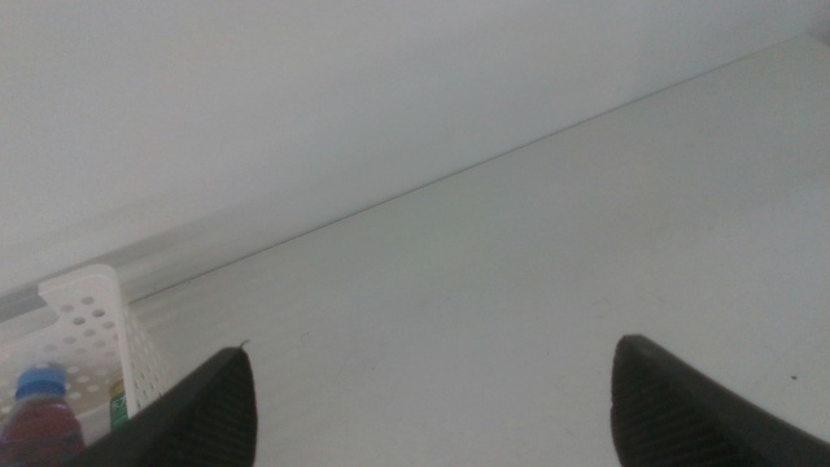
gripper move toward the bottle located at (42, 439) = Left 276 mm, then down 225 mm, then forward 245 mm.
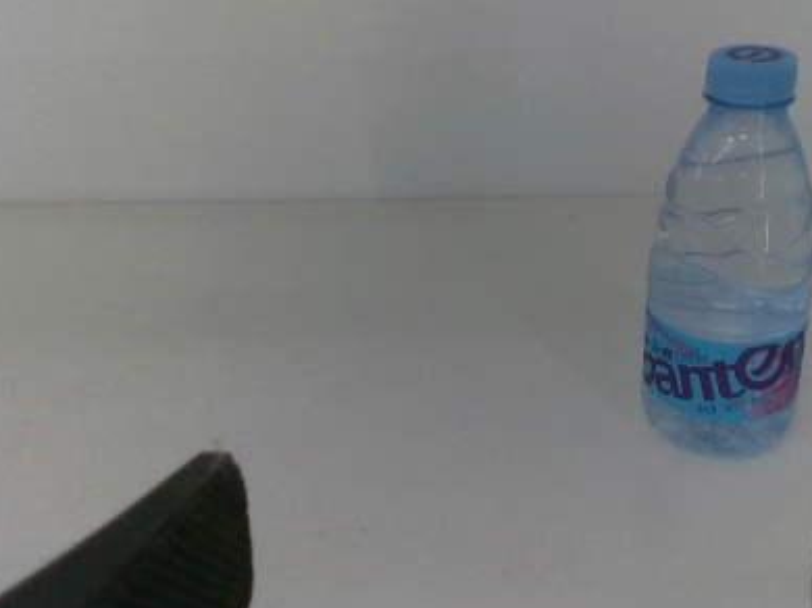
gripper move toward the blue cap = Right 88 mm, then up 26 mm, then forward 242 mm.
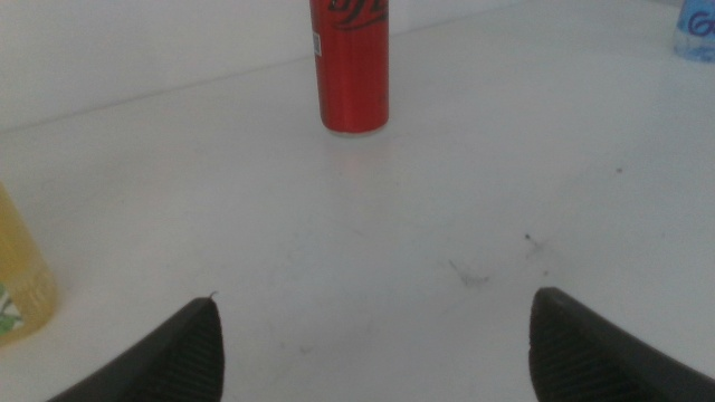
gripper move toward the red can = Left 8 mm, then up 50 mm, then forward 266 mm.
